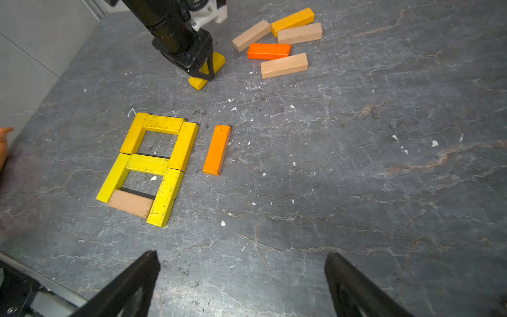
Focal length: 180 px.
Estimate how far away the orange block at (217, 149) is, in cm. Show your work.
Physical size ≈ 8.8 cm
Edges: (210, 174), (225, 125)
Size in the image = sqrt((225 - 210)^2 + (174 - 125)^2) = 51 px
Depth = focal length * physical size / size in the image = 180 * 8.8 / 51 = 31.1 cm
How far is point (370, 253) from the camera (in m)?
0.22
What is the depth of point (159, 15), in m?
0.23
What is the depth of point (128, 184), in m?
0.34
